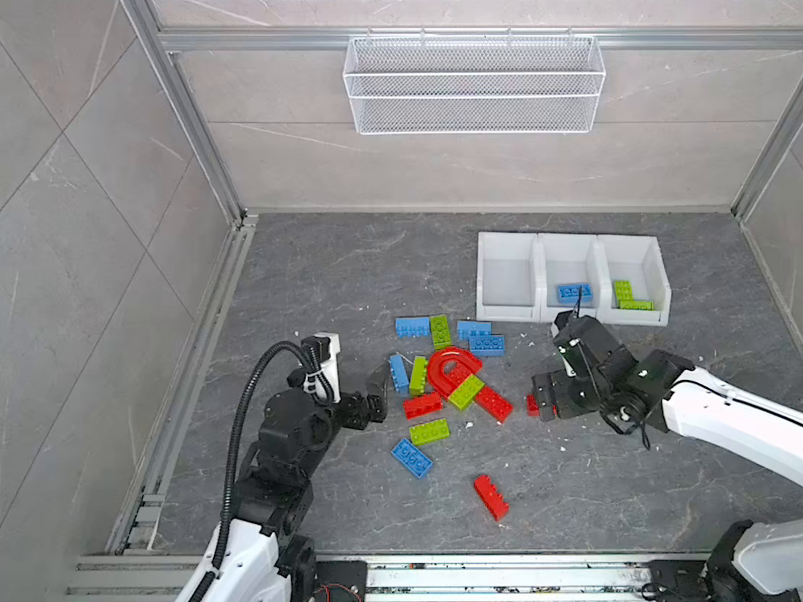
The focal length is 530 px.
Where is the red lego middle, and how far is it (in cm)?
(499, 407), 91.5 cm
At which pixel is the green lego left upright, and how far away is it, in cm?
(418, 378), 93.8 cm
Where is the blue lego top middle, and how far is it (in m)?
(465, 329), 0.996 m
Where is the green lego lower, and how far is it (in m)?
(441, 426), 0.899 m
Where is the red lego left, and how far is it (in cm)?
(426, 402), 91.9 cm
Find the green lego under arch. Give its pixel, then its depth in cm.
(467, 392), 93.0 cm
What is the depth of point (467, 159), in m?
1.168
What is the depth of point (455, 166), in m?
1.180
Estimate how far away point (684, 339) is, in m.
1.020
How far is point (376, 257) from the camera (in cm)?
115.1
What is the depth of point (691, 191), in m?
1.239
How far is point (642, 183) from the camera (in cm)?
121.1
